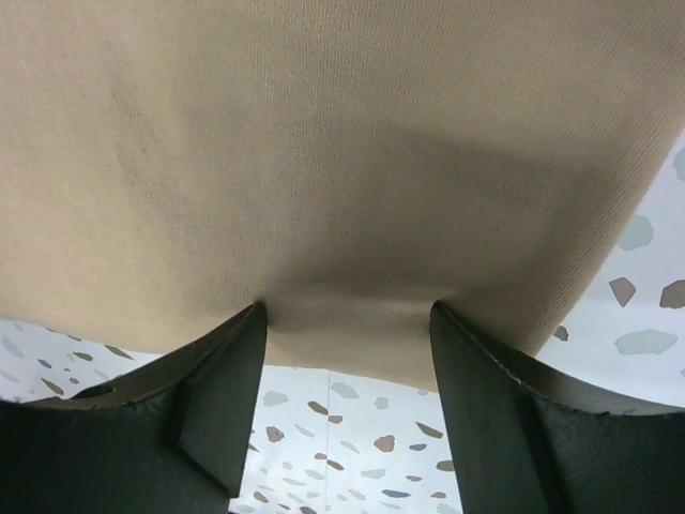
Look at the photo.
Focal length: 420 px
From where the picture was taken, the spot at (506, 146) is about 10.0 centimetres away.
Depth-wise, the spot at (78, 207) exceeds the spot at (578, 123) by 4.2 centimetres.
The spot at (167, 210) appears at a camera distance of 12.9 centimetres.
The z-distance from the camera to the spot at (513, 459) is 7.5 centimetres.
